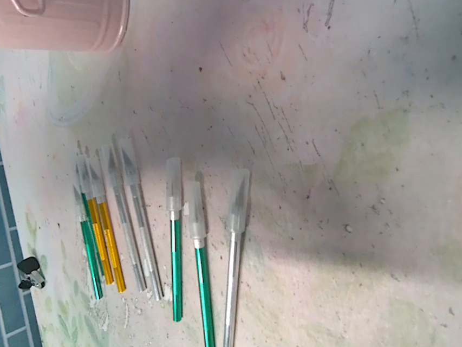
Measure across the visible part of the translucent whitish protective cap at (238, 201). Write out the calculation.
Real span ≈ 4.1 cm
Edges: (236, 232), (242, 169)
Apparent span = √((242 − 236)² + (232 − 169)²) = 63 px
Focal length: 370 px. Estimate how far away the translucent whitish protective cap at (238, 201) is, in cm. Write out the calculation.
Distance = focal length × real span ÷ apparent span = 370 × 4.1 ÷ 63 = 24.1 cm
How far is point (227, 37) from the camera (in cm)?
23.9
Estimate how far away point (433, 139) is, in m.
0.164
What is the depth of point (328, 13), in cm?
18.9
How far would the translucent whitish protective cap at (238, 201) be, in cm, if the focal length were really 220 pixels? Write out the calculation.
Distance = focal length × real span ÷ apparent span = 220 × 4.1 ÷ 63 = 14.3 cm
